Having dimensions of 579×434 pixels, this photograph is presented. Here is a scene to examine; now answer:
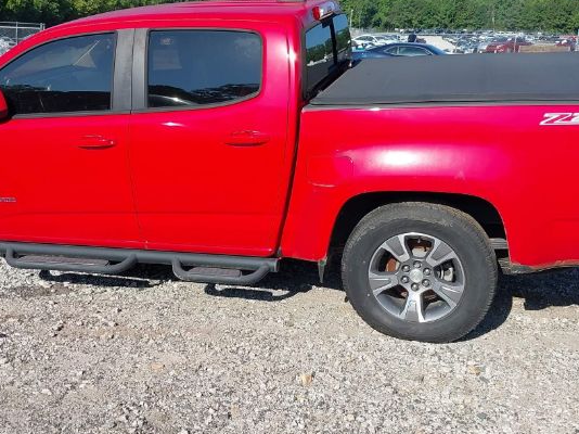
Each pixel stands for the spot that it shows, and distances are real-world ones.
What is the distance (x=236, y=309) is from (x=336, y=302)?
26.8 inches

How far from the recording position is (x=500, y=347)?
4.43 meters

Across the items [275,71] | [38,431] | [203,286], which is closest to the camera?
[38,431]

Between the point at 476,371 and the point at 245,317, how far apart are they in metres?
1.46

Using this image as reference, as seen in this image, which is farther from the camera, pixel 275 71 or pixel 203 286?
pixel 203 286

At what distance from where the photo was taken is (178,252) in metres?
4.73

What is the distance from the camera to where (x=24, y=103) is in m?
4.76

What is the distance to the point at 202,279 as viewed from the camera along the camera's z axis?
4561mm

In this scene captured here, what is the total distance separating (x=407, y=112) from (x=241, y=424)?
1871 millimetres

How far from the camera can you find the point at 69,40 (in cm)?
471

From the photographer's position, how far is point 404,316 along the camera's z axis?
440 cm

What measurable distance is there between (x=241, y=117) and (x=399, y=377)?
1.71m

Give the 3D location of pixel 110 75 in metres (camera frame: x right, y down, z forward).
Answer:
(-1.14, -0.90, 4.60)

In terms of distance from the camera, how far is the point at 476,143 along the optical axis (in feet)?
13.2

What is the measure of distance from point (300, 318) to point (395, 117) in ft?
4.81

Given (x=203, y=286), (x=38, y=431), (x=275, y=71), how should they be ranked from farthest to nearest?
(x=203, y=286) → (x=275, y=71) → (x=38, y=431)

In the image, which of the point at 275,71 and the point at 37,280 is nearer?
the point at 275,71

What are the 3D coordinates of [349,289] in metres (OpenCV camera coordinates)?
(0.36, 0.43, 4.45)

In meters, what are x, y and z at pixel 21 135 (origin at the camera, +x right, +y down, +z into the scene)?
(-1.74, -0.53, 4.69)

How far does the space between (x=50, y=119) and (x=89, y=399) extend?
186cm

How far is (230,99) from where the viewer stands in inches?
173

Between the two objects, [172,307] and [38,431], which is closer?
[38,431]

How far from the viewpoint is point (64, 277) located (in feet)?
17.9
